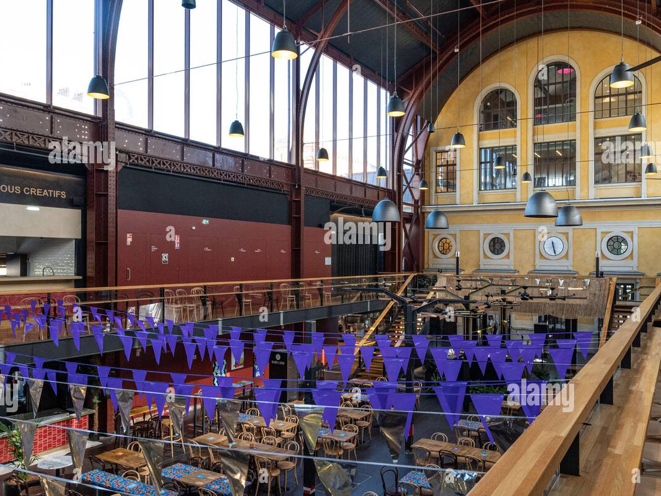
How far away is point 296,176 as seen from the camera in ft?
56.2

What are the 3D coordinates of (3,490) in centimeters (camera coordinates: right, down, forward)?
(-530, 394, 847)

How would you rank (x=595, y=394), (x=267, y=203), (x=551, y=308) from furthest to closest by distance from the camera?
1. (x=267, y=203)
2. (x=551, y=308)
3. (x=595, y=394)

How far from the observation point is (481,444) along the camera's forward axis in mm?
10034

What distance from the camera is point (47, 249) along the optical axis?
11.3 metres

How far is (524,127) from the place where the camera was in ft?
74.6

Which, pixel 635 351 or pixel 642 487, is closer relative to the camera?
pixel 642 487

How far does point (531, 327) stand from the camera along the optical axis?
2095cm

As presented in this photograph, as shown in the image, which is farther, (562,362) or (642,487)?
(562,362)

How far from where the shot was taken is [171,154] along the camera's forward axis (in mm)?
13280

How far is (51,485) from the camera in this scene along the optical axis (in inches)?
101

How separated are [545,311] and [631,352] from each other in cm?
810

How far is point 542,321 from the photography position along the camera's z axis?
19.1 meters

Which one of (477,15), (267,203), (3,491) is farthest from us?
(477,15)

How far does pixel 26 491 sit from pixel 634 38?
2422 cm

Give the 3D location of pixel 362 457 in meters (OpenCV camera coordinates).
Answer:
(0.64, 4.14, 9.94)

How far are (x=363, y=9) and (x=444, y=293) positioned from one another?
1014 cm

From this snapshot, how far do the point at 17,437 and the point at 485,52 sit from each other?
2232cm

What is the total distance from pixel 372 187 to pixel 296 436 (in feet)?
42.3

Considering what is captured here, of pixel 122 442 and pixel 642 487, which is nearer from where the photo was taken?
pixel 642 487

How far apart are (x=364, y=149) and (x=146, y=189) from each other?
10.5 metres

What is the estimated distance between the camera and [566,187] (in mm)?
21834

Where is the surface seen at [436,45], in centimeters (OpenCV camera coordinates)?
(445, -844, 2137)
